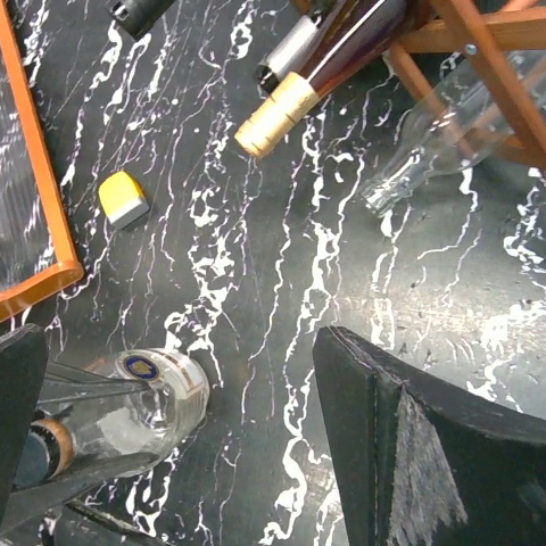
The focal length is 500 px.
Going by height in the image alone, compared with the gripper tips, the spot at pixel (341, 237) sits higher.
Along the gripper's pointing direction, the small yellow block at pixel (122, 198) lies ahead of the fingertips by 32.6 centimetres.
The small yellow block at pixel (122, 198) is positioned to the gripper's left.
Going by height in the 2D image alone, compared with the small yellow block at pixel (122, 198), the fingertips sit lower.
